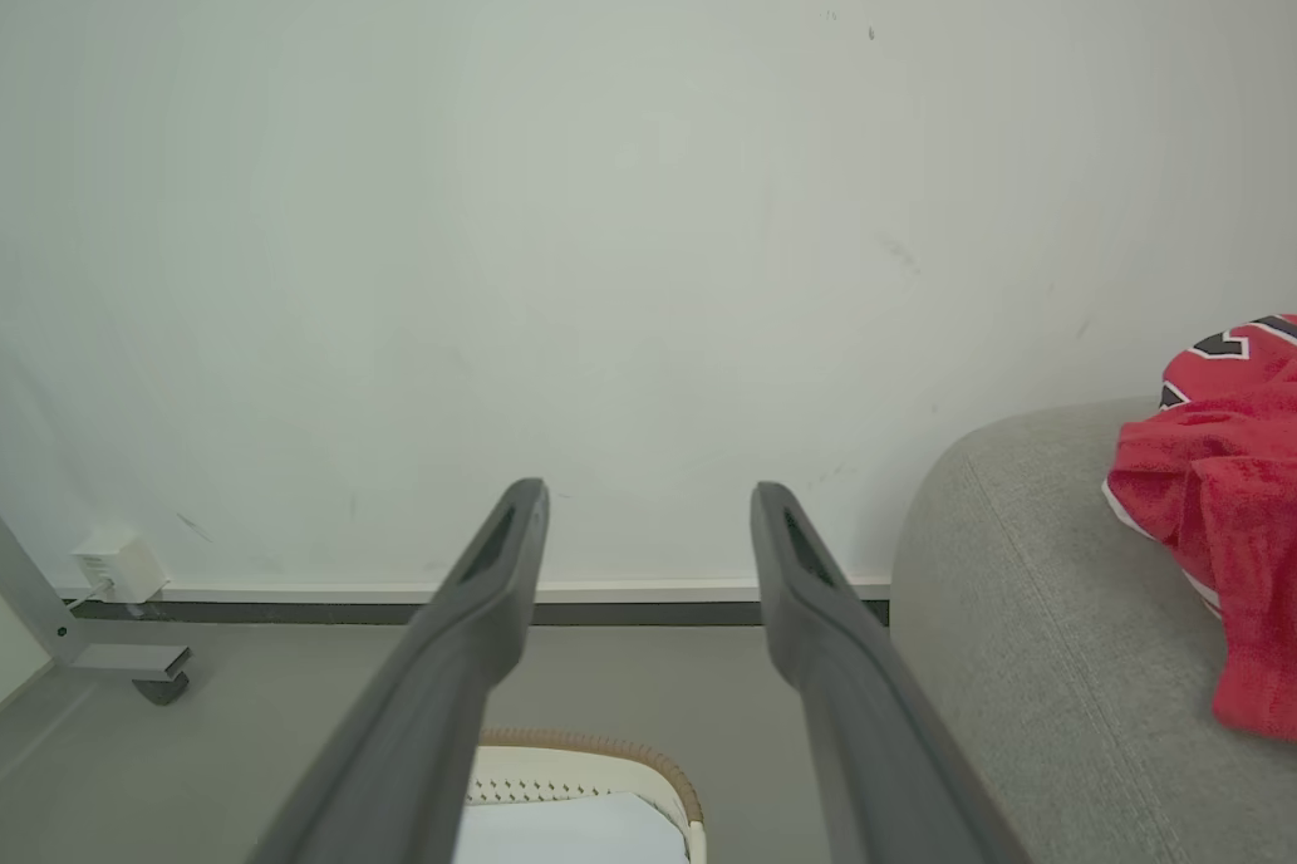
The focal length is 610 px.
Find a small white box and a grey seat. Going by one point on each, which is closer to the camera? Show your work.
Small white box: at (114, 558), depth ≈ 82.6 cm
Grey seat: at (1057, 636), depth ≈ 28.7 cm
Depths: 28.7 < 82.6
Closer: grey seat
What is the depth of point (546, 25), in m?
0.476
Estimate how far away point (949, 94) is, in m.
0.458
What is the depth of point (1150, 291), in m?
0.503
